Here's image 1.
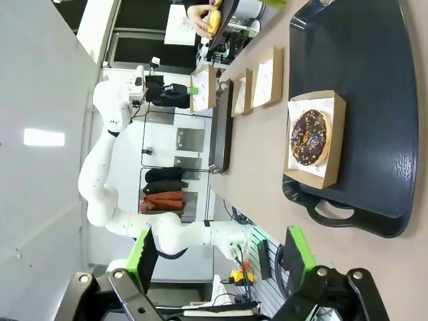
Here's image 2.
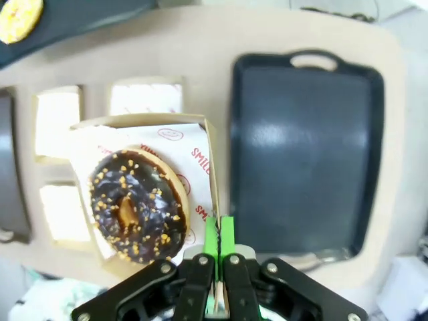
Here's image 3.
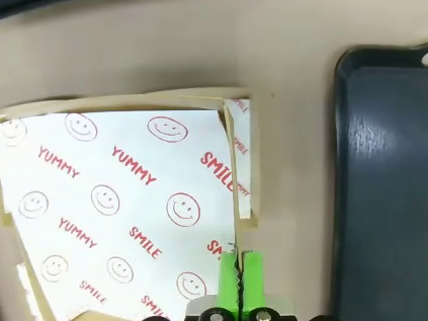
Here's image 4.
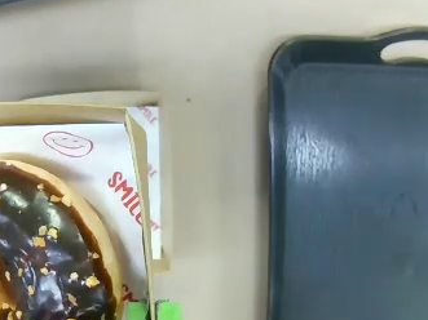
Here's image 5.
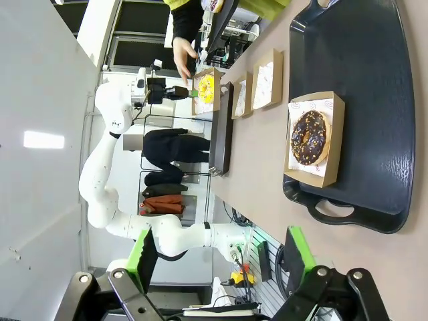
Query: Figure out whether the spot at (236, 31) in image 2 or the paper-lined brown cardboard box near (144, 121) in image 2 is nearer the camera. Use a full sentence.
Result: Measured from the camera, the closer of the paper-lined brown cardboard box near (144, 121) in image 2 and the spot at (236, 31) in image 2 is the paper-lined brown cardboard box near (144, 121) in image 2.
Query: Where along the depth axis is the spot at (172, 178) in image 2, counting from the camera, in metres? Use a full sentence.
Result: The spot at (172, 178) in image 2 sits 0.14 m from the camera.
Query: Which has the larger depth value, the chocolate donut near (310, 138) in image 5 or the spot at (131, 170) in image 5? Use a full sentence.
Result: Given the chocolate donut near (310, 138) in image 5 and the spot at (131, 170) in image 5, the farther one from the lens is the spot at (131, 170) in image 5.
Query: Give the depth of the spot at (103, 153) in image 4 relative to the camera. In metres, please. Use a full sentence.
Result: The spot at (103, 153) in image 4 is at a depth of 0.14 m.
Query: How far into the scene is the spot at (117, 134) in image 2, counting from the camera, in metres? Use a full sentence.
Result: The camera is separated from the spot at (117, 134) in image 2 by 0.15 m.
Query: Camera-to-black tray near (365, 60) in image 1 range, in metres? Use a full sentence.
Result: From where the picture was taken, the black tray near (365, 60) in image 1 is about 0.28 m away.
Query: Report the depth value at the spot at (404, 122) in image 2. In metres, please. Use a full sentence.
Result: The camera's distance to the spot at (404, 122) in image 2 comes out to 0.39 m.
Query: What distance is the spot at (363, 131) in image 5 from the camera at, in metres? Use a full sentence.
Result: The camera's distance to the spot at (363, 131) in image 5 comes out to 0.30 m.
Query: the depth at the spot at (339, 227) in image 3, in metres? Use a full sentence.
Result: From where the picture was taken, the spot at (339, 227) in image 3 is about 0.38 m away.
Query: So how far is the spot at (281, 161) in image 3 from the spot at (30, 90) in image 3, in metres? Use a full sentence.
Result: The distance separating the spot at (281, 161) in image 3 and the spot at (30, 90) in image 3 is roughly 0.31 m.
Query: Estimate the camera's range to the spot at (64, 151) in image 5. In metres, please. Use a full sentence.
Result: The depth of the spot at (64, 151) in image 5 is 3.02 m.
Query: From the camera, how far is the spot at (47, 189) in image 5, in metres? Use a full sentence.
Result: Measured from the camera, the spot at (47, 189) in image 5 is 2.53 m away.
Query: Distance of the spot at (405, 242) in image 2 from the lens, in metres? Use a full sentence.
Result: The spot at (405, 242) in image 2 has a depth from the camera of 1.36 m.
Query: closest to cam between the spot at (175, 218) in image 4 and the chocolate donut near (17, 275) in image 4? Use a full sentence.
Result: For the spot at (175, 218) in image 4 versus the chocolate donut near (17, 275) in image 4, closer to the camera is the chocolate donut near (17, 275) in image 4.
